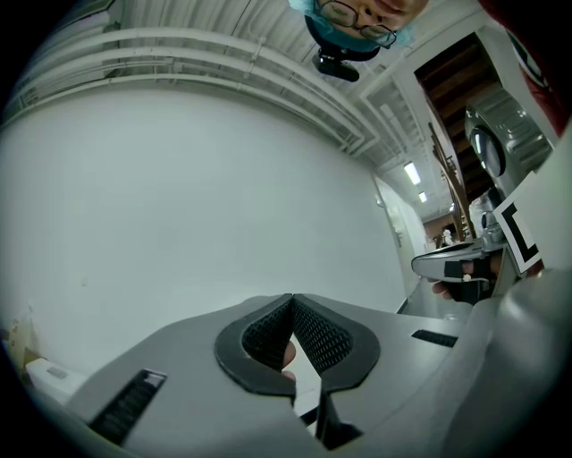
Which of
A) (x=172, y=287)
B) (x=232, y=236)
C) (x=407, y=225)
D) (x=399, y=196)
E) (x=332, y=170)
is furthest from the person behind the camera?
(x=399, y=196)

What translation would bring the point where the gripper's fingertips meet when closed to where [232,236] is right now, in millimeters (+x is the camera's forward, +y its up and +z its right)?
(467, 20, -256)

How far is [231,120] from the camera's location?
2.663ft

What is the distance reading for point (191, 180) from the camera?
0.550m

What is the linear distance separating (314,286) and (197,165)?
0.906 meters

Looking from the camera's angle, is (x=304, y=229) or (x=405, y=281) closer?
(x=304, y=229)

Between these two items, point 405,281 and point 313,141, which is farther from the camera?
point 405,281

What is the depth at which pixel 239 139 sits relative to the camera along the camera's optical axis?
0.789 metres

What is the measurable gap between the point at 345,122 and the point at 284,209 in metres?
1.427

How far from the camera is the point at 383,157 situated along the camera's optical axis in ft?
6.813

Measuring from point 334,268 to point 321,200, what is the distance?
0.505 metres

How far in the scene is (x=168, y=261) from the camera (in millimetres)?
409

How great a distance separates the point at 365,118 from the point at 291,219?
1.607 meters

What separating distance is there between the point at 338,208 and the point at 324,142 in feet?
3.166

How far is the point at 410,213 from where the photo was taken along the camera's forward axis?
133.19 inches

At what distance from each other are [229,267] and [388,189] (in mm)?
3232

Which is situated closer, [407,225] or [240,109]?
[240,109]

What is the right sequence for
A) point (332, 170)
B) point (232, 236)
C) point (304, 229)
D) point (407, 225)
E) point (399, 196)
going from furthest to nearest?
1. point (399, 196)
2. point (407, 225)
3. point (332, 170)
4. point (304, 229)
5. point (232, 236)

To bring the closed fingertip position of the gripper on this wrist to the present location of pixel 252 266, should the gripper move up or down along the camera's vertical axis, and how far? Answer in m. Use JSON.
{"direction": "down", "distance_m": 0.112}

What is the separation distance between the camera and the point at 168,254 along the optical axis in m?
0.417

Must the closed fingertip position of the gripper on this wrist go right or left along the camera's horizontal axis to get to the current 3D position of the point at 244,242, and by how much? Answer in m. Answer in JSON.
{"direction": "left", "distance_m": 0.207}

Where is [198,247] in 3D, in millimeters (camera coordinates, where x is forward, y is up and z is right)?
(487, -74, -363)

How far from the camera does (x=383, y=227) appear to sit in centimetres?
156.5

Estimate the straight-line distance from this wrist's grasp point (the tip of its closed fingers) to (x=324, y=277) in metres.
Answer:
0.735

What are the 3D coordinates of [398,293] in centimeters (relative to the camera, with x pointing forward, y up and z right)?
(129.3, -79.8, 135.3)

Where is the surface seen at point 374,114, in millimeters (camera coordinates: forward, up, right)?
(1185, 1404, 1064)

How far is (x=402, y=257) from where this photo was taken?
171.1 centimetres
